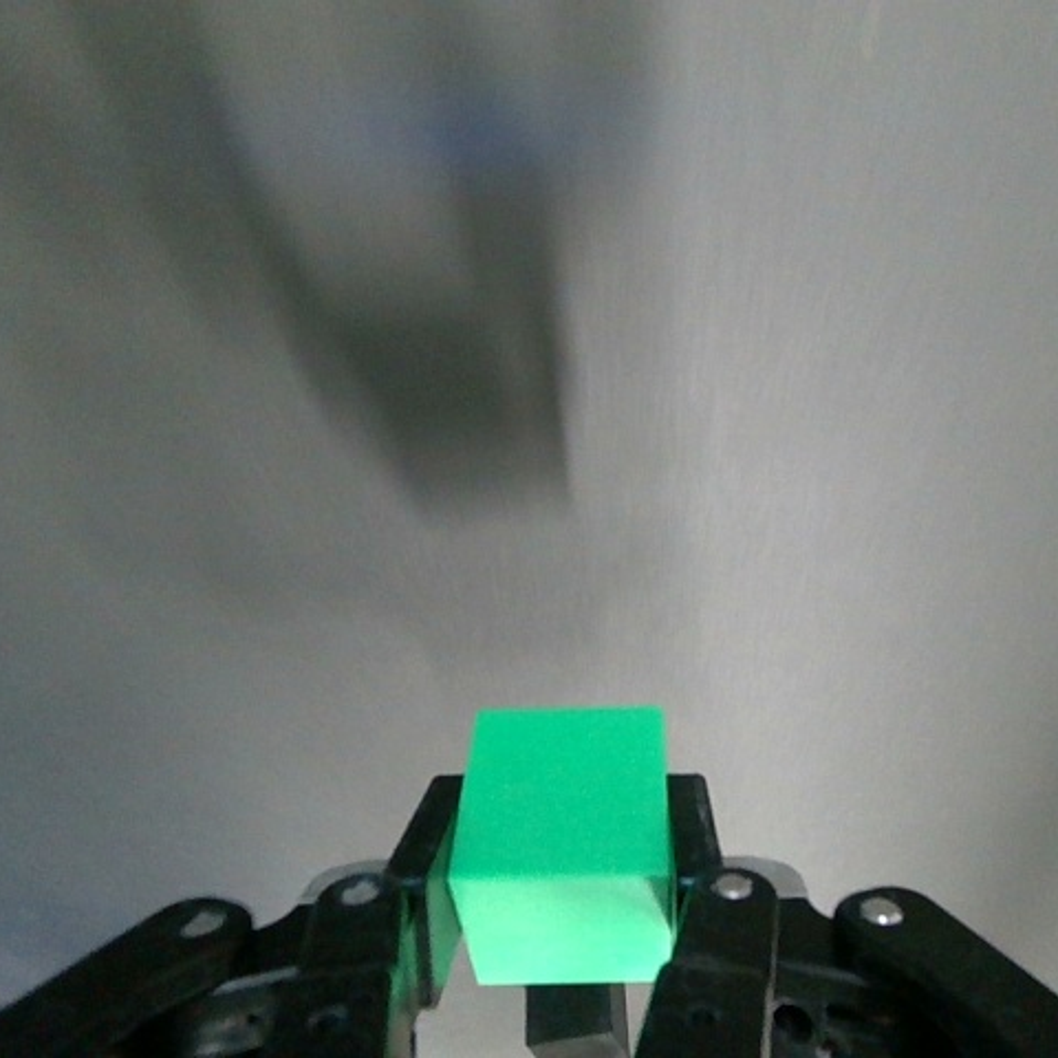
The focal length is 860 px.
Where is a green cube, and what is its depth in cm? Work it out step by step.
Pixel: (560, 840)
Edge pixels: (562, 708), (562, 984)
Apparent size = 984 - 708 = 276 px
True size: about 4.7 cm
Distance from the camera = focal length * true size / apparent size = 860 * 4.7 / 276 = 14.6 cm
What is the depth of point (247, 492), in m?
0.190
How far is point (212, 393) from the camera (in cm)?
17.3
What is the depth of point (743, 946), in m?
0.100
